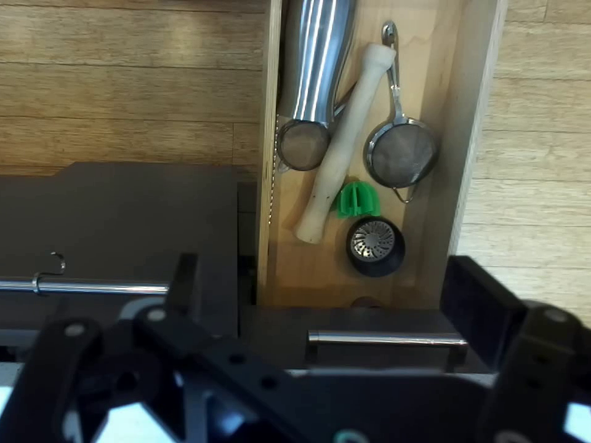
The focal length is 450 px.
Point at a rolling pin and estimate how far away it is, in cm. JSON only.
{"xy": [378, 54], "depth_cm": 56.5}
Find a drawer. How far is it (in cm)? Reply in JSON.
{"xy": [449, 28], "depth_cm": 58.8}
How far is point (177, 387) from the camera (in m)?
0.100
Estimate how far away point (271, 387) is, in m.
0.084
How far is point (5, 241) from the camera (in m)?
0.690
